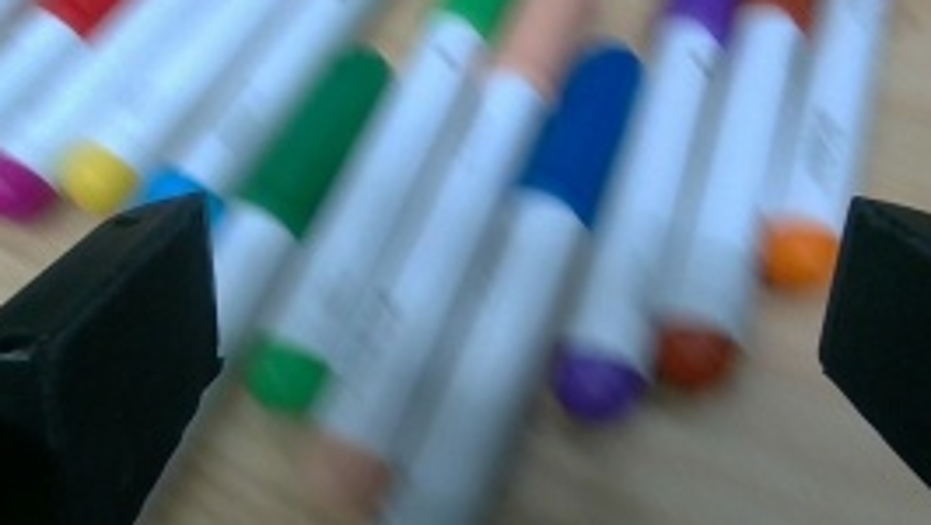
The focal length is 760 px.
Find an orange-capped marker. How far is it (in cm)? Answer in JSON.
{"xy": [813, 190], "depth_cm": 14.7}
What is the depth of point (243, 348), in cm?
13.5
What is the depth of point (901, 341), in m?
0.077
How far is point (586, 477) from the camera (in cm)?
13.2
